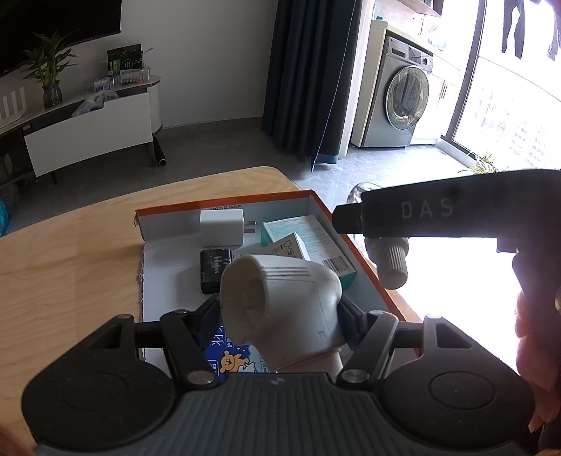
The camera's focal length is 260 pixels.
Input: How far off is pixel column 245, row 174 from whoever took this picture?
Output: 451 millimetres.
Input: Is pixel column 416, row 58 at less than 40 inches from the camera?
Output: Nope.
